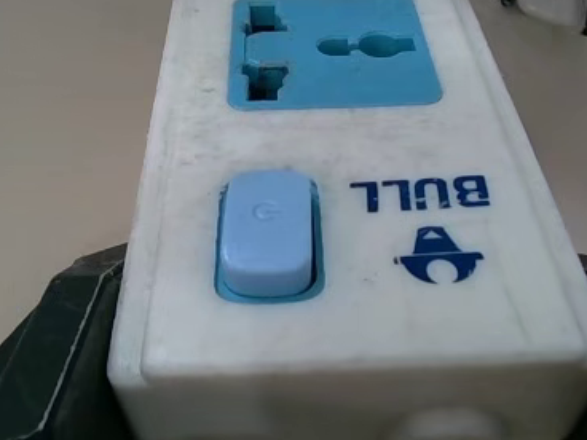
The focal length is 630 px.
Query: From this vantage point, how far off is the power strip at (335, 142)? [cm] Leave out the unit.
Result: 8.2
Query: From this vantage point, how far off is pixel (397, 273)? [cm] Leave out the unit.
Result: 7.0
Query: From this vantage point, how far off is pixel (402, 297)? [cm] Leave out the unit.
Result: 6.8
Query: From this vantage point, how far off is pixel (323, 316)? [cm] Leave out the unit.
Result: 6.7
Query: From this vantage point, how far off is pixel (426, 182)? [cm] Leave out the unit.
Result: 7.7
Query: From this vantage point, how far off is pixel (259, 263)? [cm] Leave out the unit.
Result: 6.6
